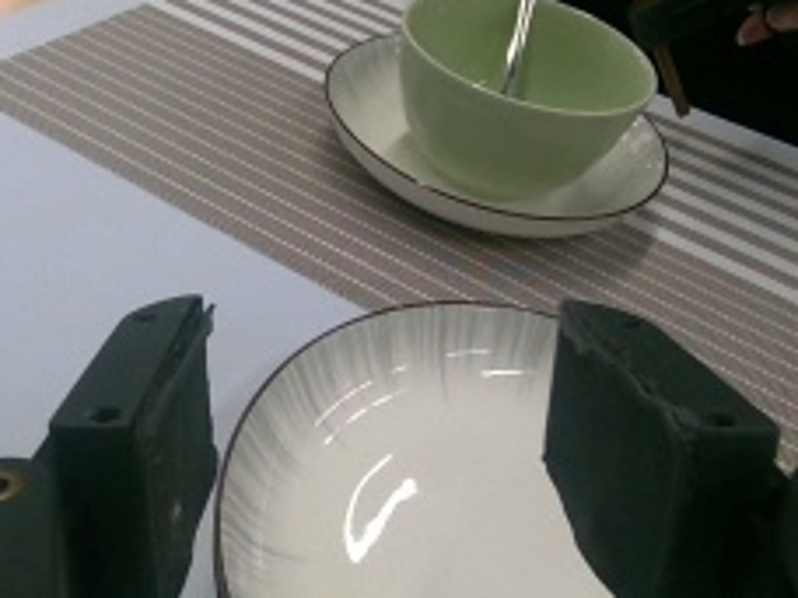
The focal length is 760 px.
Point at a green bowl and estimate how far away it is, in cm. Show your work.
Location: (509, 145)
Edge pixels: (404, 90), (652, 90)
Size in the image = 652 - 404 = 248 px
Actual size: about 11.5 cm
Distance from the camera = focal length * actual size / size in the image = 760 * 11.5 / 248 = 35.2 cm
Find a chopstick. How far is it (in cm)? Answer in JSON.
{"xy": [673, 96], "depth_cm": 44.1}
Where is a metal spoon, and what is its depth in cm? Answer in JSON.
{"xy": [516, 47], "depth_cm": 39.3}
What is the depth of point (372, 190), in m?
0.380
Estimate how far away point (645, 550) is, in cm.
8.4
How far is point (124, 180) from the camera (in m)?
0.356
